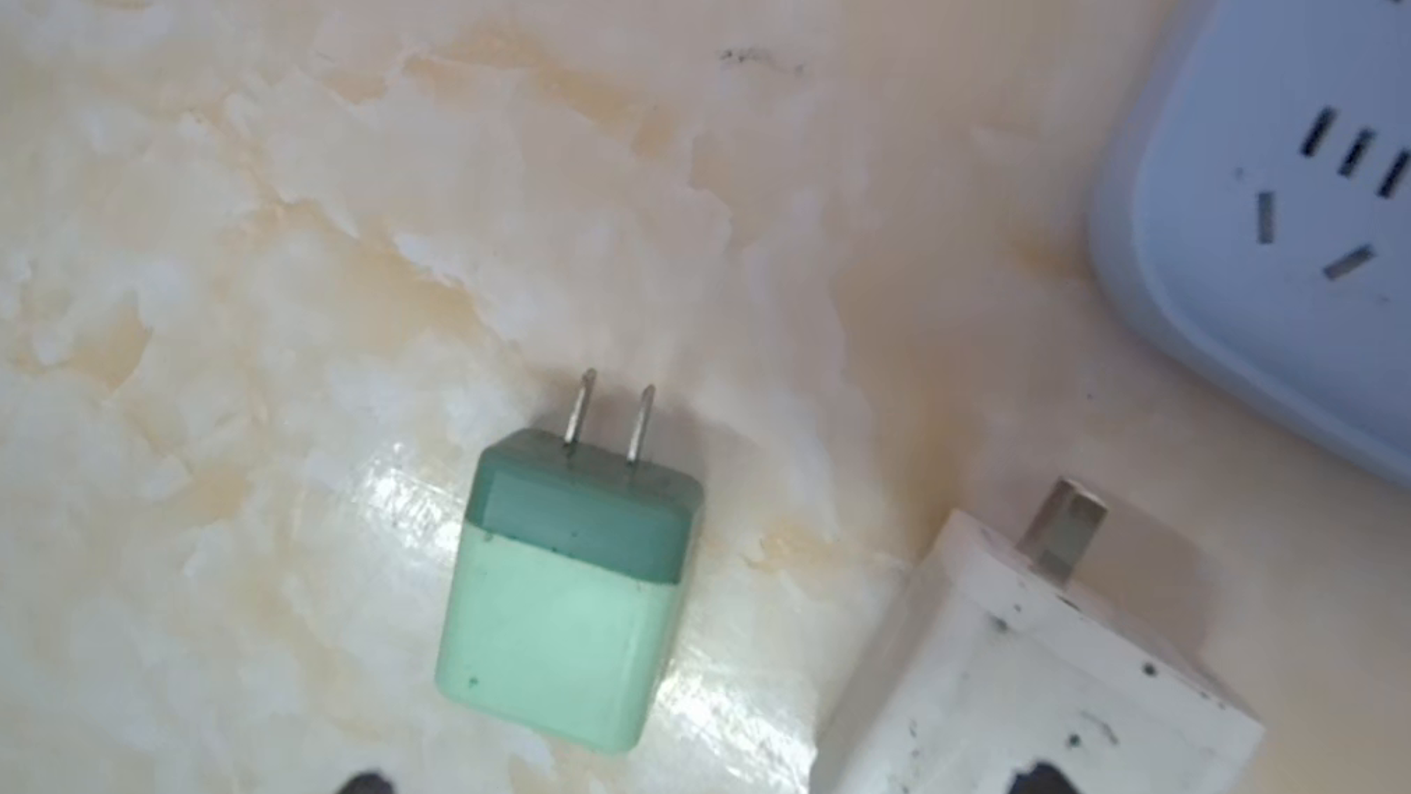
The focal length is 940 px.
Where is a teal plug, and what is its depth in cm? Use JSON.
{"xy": [578, 525], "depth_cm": 16.7}
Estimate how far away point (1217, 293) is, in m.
0.148
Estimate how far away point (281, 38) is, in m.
0.201
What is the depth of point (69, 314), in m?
0.209
